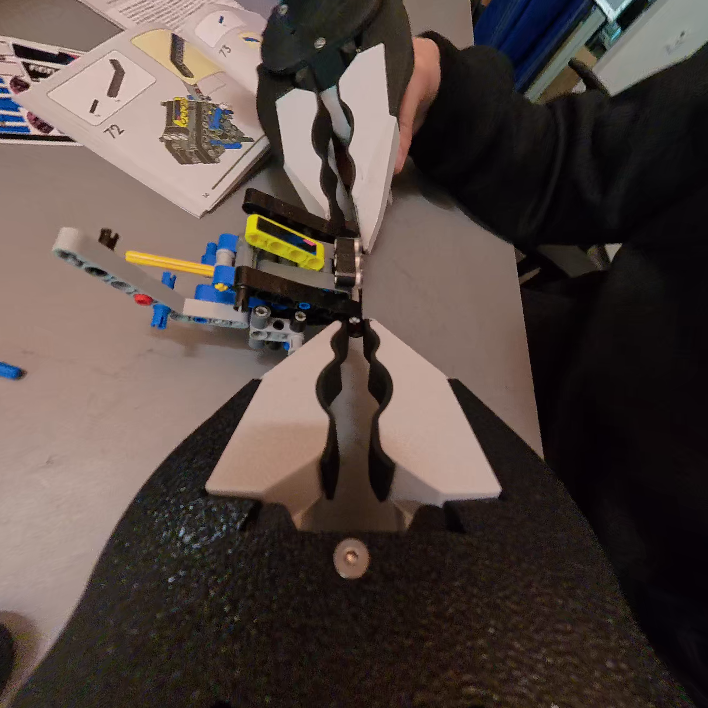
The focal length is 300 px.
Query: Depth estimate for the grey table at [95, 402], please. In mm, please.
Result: about 122 millimetres
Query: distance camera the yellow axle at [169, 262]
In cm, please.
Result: about 11.6 centimetres
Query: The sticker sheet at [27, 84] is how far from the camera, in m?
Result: about 0.163 metres
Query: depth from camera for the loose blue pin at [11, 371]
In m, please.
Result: about 0.111 metres
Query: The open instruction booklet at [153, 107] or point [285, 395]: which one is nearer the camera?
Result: point [285, 395]
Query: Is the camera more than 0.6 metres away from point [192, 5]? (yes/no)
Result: no
